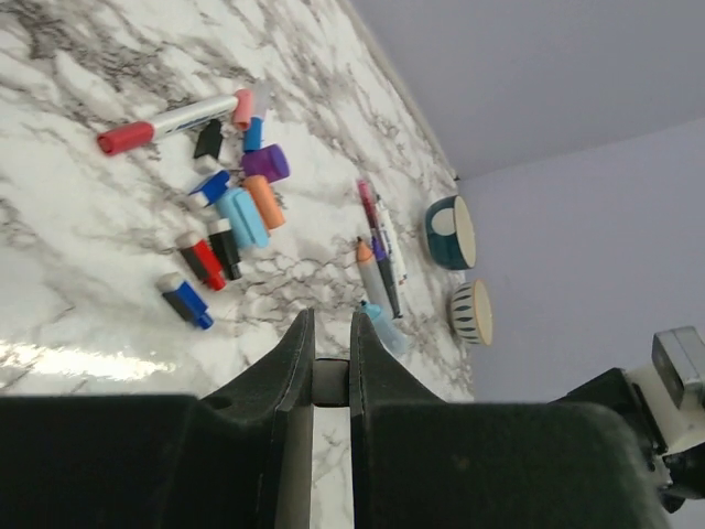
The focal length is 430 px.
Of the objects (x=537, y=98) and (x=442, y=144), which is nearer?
(x=537, y=98)

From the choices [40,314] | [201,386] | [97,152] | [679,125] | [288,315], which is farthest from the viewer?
[679,125]

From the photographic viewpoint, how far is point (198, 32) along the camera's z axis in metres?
0.308

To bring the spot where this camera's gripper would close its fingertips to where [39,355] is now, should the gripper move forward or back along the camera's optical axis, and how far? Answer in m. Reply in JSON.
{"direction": "forward", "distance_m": 0.039}

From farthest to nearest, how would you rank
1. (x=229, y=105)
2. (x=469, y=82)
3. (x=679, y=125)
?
1. (x=679, y=125)
2. (x=469, y=82)
3. (x=229, y=105)

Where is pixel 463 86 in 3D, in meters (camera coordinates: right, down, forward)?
(0.182, -0.309, 0.724)

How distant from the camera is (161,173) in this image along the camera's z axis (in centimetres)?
26.0

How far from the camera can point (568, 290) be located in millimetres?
797

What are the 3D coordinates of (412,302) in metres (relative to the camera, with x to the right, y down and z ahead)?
(0.078, 0.044, 0.588)

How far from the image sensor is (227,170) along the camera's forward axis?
1.021ft

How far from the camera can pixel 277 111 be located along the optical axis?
37.9 centimetres

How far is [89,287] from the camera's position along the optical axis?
0.212m

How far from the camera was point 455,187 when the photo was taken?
2.983 ft

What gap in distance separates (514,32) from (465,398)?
57.3 centimetres

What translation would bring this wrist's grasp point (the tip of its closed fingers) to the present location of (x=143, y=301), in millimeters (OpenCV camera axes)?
(-110, -1, 87)

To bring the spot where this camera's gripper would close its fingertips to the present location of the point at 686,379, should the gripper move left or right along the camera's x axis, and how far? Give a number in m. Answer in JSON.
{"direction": "right", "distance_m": 0.207}

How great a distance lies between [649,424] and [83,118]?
0.392m

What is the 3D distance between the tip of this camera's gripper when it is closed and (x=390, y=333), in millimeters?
327

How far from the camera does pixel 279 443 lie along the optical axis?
0.068 metres

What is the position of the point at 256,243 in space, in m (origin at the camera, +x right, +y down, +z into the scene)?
(-0.069, -0.019, 0.302)

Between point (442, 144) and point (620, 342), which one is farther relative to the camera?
point (442, 144)

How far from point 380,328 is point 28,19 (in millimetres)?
361

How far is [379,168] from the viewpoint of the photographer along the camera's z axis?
563mm

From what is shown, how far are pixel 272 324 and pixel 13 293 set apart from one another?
17.0 cm

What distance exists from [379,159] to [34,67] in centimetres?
41.0

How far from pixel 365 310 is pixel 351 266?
0.049m

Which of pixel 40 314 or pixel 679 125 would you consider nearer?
pixel 40 314
